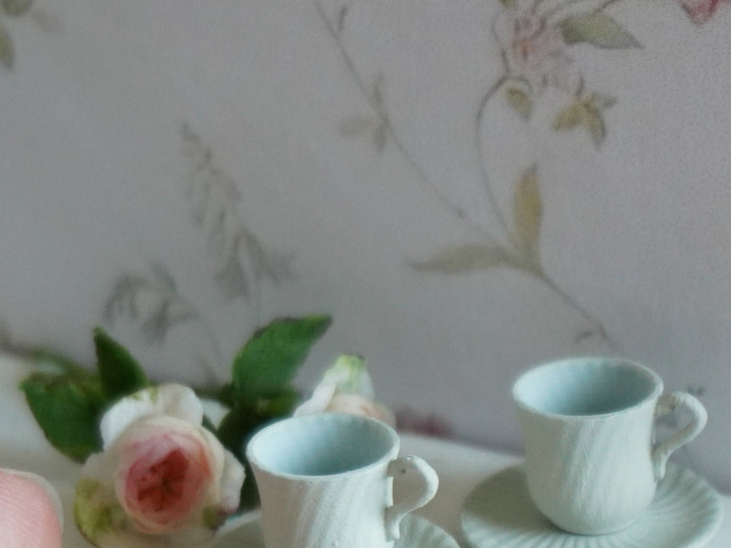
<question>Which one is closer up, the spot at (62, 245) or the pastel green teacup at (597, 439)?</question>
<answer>the pastel green teacup at (597, 439)</answer>
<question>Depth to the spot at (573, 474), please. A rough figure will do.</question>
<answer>13 centimetres</answer>
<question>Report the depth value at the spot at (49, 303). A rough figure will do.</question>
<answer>17 centimetres</answer>
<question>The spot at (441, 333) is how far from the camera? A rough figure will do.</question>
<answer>15 centimetres</answer>
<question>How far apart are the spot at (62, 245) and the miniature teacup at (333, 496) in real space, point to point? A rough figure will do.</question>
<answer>5 centimetres</answer>
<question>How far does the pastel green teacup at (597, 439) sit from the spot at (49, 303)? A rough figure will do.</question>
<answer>6 centimetres</answer>
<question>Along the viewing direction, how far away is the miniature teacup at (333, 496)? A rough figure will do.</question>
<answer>12 centimetres</answer>
